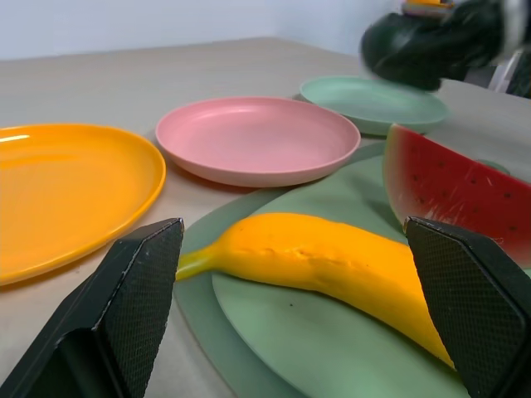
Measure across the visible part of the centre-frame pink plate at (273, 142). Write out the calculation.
Physical size ≈ 18.0 cm
Opposite edges: (158, 142), (359, 142)
Size in pixels = 359 - 158 = 201 px
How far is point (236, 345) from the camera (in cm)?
15.3
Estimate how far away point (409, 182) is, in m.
0.230
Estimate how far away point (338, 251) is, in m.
0.164
